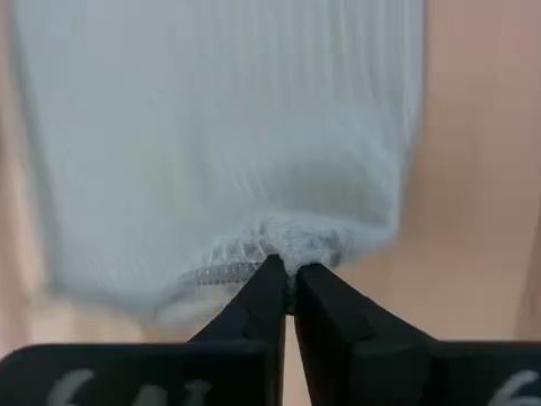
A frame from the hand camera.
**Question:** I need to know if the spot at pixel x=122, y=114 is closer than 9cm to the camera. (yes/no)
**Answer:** No

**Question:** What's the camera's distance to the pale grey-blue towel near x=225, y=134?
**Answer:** About 15.3cm

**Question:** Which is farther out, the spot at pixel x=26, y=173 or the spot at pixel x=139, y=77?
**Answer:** The spot at pixel x=26, y=173

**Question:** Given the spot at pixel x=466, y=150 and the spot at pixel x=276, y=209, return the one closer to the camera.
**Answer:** The spot at pixel x=466, y=150

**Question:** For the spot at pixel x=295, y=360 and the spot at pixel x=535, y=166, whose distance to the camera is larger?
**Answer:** The spot at pixel x=295, y=360

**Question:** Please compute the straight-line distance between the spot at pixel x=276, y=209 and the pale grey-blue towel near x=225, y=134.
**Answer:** About 3.8cm

